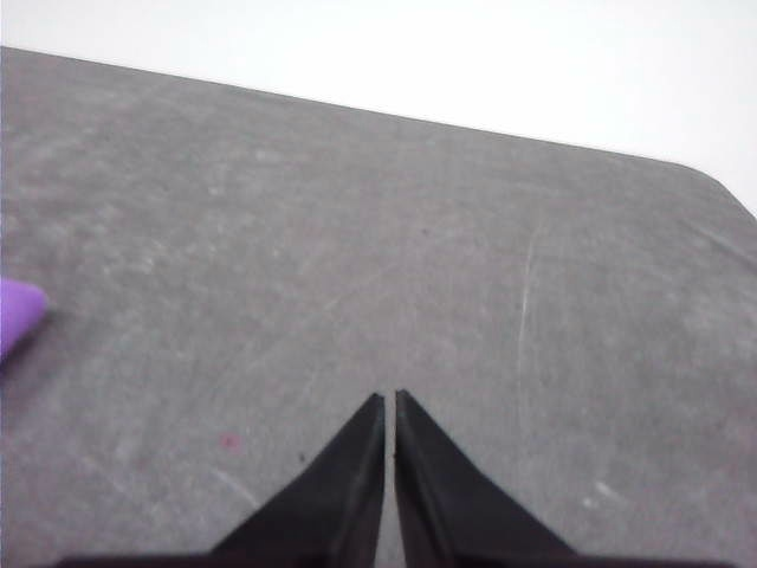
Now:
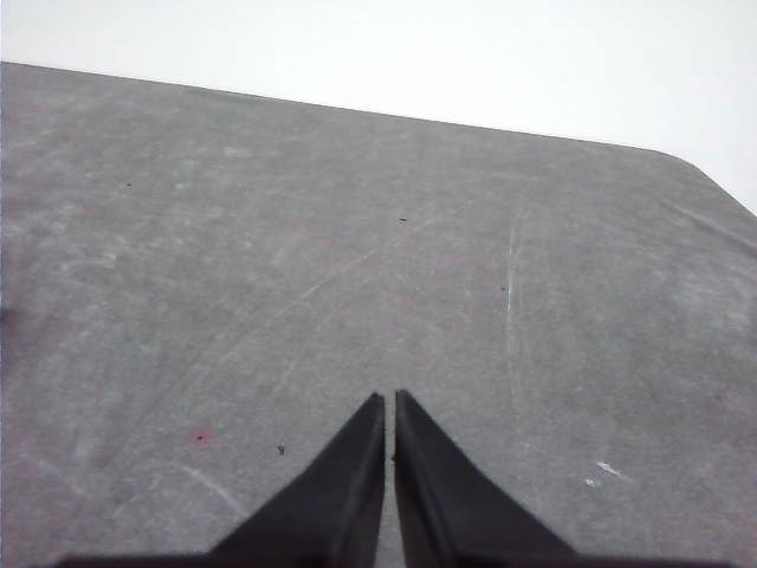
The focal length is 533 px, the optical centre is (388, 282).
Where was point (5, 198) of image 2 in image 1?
[50, 198]
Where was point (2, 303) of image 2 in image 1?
[49, 305]
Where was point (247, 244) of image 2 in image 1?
[275, 252]
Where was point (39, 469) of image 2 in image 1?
[85, 466]
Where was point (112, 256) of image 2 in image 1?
[150, 261]
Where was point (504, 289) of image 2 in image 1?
[518, 307]
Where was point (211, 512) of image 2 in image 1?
[237, 513]
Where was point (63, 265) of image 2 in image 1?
[105, 269]
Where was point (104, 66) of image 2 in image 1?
[143, 63]
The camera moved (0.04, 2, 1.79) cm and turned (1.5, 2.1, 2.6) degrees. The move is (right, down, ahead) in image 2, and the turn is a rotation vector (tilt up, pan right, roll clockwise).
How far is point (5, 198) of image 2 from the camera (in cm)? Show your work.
In image 1: (50, 198)
Lens distortion: small
Corrected for the turn = (50, 198) rotated by (-1.5, -2.1, -2.6) degrees = (20, 227)
Disparity in y = 227 - 198 = 29 px
Pixels from centre = 227 - 282 = -55 px
Depth = (focal length * move down - pixels from centre * move ahead) / disparity = (533 * 2 - (-55) * 1.79) / 29 = (1066 - (-98.45)) / 29 = 1164.45 / 29 = 40.2 cm
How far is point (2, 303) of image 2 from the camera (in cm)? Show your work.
In image 1: (49, 305)
Lens distortion: small
Corrected for the turn = (49, 305) rotated by (-1.5, -2.1, -2.6) degrees = (22, 336)
Disparity in y = 336 - 303 = 33 px
Pixels from centre = 336 - 282 = 54 px
Depth = (focal length * move down - pixels from centre * move ahead) / disparity = (533 * 2 - 54 * 1.79) / 33 = (1066 - 96.66) / 33 = 969.34 / 33 = 29.4 cm
